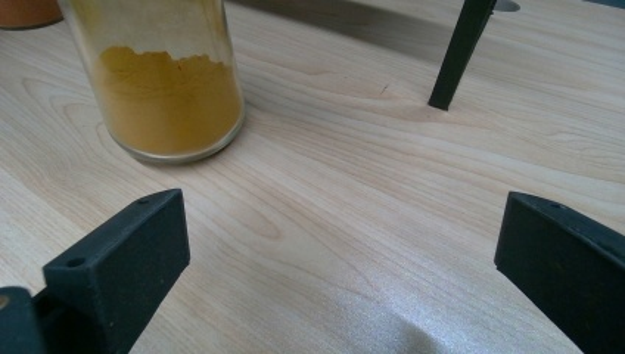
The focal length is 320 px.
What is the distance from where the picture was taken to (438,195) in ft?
0.436

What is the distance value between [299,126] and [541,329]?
12.1 centimetres

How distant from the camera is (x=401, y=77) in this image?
0.616 feet

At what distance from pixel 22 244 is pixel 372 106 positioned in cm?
15.5

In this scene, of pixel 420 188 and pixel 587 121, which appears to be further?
pixel 587 121

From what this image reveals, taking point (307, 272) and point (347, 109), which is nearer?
point (307, 272)

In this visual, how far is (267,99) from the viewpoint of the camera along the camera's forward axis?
0.548ft

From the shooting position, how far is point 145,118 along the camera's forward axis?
0.383 feet

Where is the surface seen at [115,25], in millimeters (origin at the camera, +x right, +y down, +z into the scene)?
(-59, -46, 96)

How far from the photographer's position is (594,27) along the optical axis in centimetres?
25.7

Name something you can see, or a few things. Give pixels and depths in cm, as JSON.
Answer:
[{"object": "rack leg", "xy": [456, 50], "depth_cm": 15.3}]

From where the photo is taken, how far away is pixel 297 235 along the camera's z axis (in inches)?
4.60

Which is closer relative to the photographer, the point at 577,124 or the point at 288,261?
the point at 288,261

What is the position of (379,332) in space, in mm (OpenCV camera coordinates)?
(21, 47, 97)

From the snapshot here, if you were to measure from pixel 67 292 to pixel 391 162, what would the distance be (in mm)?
121

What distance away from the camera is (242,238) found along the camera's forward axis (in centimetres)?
11.5

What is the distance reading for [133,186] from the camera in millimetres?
127

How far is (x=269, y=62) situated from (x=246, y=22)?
0.055 metres
